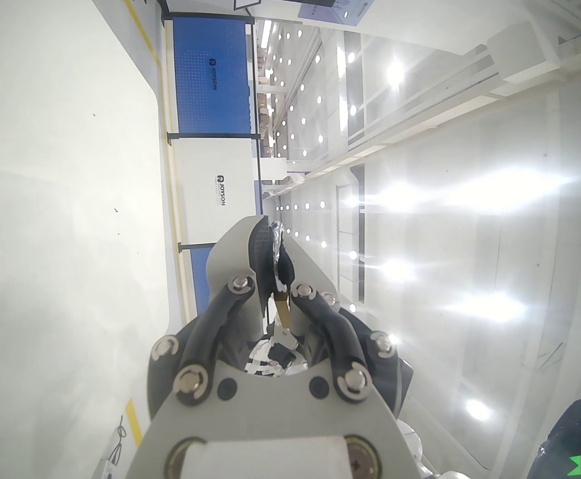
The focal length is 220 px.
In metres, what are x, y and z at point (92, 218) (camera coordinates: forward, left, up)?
(0.273, 0.249, 0.027)

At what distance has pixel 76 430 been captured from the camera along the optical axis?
0.708 ft

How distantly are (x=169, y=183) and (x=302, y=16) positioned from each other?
9.247 feet

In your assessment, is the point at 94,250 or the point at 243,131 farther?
the point at 243,131

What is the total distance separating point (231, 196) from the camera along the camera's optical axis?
3018 mm

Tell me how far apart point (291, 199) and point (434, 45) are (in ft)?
19.316

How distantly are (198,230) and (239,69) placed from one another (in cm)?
220.2

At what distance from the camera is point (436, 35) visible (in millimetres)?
2897

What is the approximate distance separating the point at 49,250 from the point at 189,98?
10.699ft

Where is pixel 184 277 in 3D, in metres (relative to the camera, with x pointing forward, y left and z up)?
(3.168, 1.440, -0.562)

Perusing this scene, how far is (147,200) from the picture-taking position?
0.462 meters

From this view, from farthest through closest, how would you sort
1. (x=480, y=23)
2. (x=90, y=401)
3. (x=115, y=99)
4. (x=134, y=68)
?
(x=480, y=23), (x=134, y=68), (x=115, y=99), (x=90, y=401)

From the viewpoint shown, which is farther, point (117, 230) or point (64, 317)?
point (117, 230)

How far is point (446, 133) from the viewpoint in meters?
3.506

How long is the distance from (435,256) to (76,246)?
4537mm

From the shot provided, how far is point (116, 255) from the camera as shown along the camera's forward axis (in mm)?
331

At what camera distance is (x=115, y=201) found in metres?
0.332

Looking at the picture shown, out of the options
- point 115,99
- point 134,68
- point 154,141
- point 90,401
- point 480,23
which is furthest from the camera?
point 480,23

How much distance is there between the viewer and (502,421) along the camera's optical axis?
8.973 feet

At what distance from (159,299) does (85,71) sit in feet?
1.502

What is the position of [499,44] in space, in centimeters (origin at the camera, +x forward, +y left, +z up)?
(261.2, -309.2, 277.1)

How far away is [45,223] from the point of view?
19.7 centimetres
